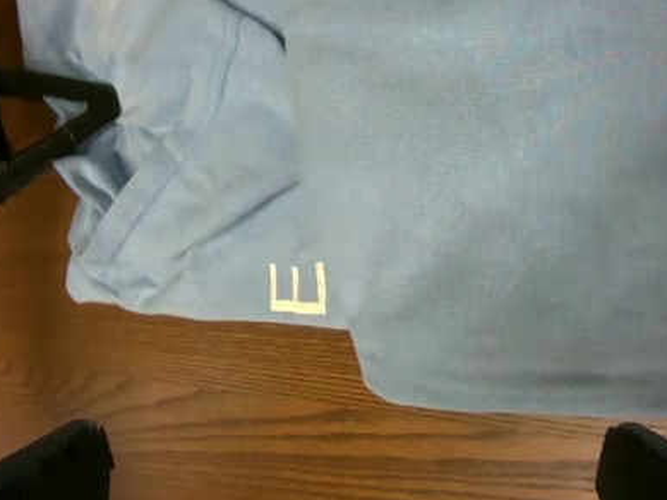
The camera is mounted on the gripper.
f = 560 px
Question: Checking: how far is the spot at pixel (x=410, y=420) from my camera right now?
A: 6.1 centimeters B: 12.2 centimeters C: 48.9 centimeters D: 24.4 centimeters
Answer: D: 24.4 centimeters

Question: which one closer to camera, the spot at pixel (x=369, y=288) or the spot at pixel (x=304, y=247)?
A: the spot at pixel (x=369, y=288) B: the spot at pixel (x=304, y=247)
Answer: A: the spot at pixel (x=369, y=288)

Question: the depth at the spot at pixel (x=36, y=309)?
A: 42.7 centimeters B: 87.6 centimeters
Answer: A: 42.7 centimeters

Question: How far does the spot at pixel (x=489, y=327) lie from the point of view of this shot?
A: 82.8 centimeters B: 18.2 centimeters C: 38.8 centimeters
Answer: B: 18.2 centimeters

Question: Work out how far the spot at pixel (x=410, y=420) is from the spot at pixel (x=304, y=247).
A: 8.9 centimeters B: 16.4 centimeters
Answer: A: 8.9 centimeters

Question: Which one is closer to the lens, the spot at pixel (x=278, y=317) or the spot at pixel (x=571, y=240), in this image?
A: the spot at pixel (x=278, y=317) B: the spot at pixel (x=571, y=240)
Answer: B: the spot at pixel (x=571, y=240)

